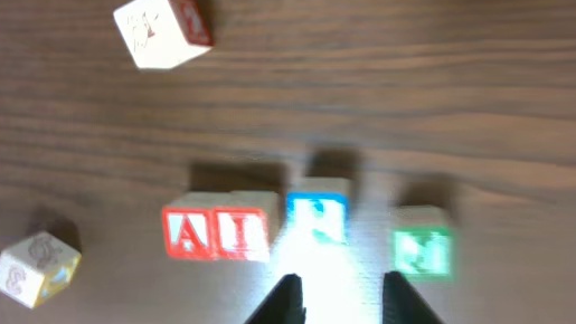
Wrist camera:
Query: Would the green block at 422,243 go between two walls 66 mm apart? Yes or no?
Result: yes
Query: For this image, determine the depth of the green block at 422,243. In mm, please.
Result: 186 mm
